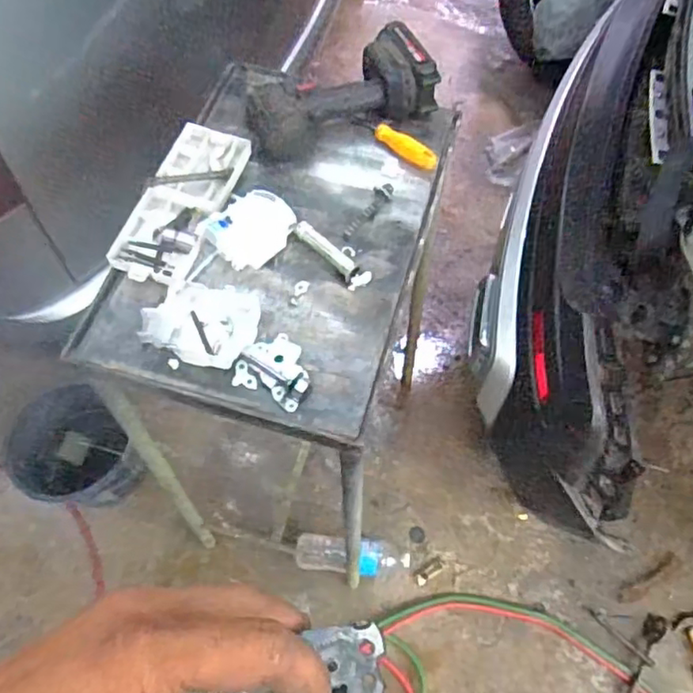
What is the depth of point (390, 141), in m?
0.781
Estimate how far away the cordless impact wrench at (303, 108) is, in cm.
77.5
